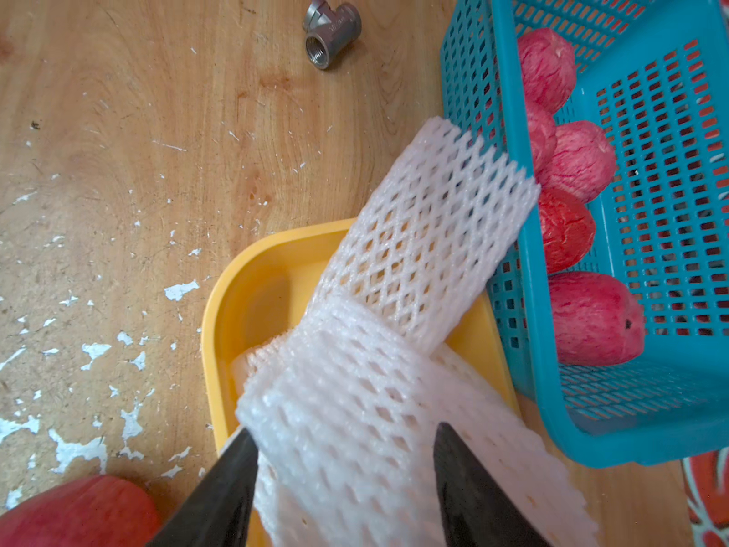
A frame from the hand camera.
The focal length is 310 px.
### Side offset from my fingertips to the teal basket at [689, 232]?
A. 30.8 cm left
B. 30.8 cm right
B

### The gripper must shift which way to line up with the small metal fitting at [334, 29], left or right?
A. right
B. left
B

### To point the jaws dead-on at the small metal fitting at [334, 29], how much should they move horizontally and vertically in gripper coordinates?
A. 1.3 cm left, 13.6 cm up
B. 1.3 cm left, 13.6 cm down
A

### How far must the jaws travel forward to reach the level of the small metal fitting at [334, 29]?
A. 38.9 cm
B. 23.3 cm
B

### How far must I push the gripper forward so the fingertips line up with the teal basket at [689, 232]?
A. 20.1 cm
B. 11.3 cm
A

